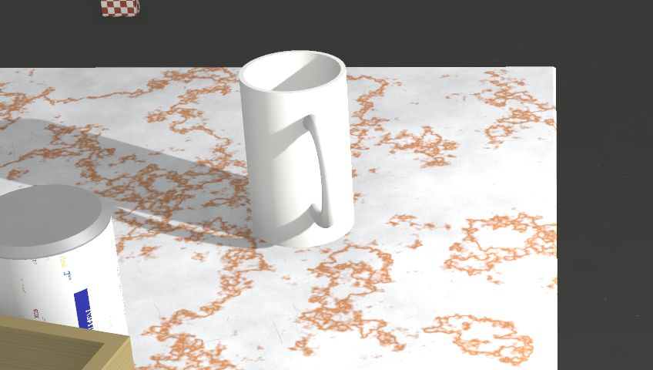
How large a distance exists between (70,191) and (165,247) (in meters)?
0.17

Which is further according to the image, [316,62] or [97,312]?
[316,62]

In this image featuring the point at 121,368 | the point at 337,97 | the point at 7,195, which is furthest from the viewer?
the point at 337,97

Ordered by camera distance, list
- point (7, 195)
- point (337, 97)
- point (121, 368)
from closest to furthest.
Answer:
point (121, 368) < point (7, 195) < point (337, 97)

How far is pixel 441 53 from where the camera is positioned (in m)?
2.81

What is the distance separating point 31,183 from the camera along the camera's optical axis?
105.5cm

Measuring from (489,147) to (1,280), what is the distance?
1.370 feet

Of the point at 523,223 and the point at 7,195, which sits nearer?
the point at 7,195

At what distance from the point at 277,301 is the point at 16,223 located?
18.7 cm

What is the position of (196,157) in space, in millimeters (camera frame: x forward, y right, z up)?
(1075, -92, 19)

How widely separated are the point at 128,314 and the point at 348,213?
0.16 m

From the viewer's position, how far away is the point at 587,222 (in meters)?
2.22

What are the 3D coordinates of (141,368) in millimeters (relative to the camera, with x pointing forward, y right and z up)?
(845, -103, -102)

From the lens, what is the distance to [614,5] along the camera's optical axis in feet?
9.73

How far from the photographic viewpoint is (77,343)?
2.423 ft

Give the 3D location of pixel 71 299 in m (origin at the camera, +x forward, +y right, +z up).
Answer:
(0.764, -0.128, -0.058)

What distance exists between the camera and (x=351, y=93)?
1.16m

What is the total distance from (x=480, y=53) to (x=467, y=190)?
1813 mm

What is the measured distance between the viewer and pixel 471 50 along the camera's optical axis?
281.0 centimetres

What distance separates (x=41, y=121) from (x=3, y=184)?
10.2cm

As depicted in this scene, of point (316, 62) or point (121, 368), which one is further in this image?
point (316, 62)

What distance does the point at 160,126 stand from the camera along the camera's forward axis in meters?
1.12

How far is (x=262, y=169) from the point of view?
36.88 inches
